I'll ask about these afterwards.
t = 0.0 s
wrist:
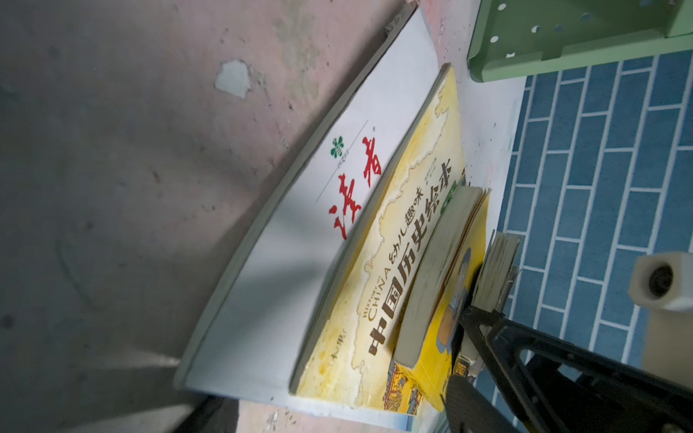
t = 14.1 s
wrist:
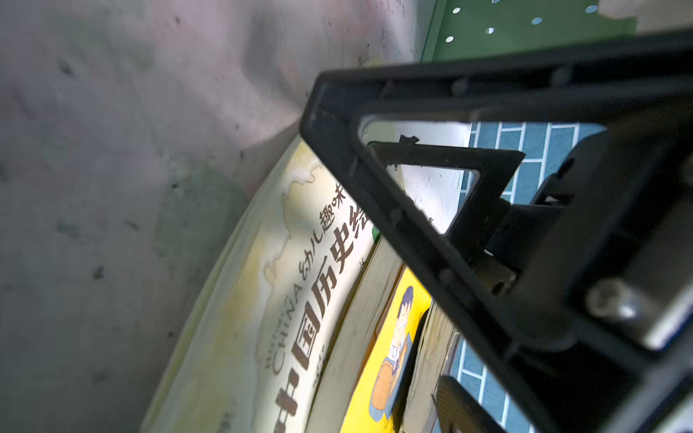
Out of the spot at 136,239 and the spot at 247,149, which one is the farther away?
The spot at 247,149.
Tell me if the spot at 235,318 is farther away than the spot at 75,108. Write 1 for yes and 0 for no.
1
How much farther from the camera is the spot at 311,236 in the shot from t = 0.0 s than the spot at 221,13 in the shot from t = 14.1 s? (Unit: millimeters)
36 mm.
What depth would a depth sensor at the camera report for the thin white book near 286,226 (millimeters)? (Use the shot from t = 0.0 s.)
98 mm.
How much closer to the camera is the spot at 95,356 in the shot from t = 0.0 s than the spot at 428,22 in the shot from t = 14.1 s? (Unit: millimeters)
157 mm.
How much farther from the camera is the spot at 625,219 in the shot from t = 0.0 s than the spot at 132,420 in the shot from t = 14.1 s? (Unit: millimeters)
404 mm.
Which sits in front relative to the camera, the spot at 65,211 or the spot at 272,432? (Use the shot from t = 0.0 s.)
The spot at 65,211.
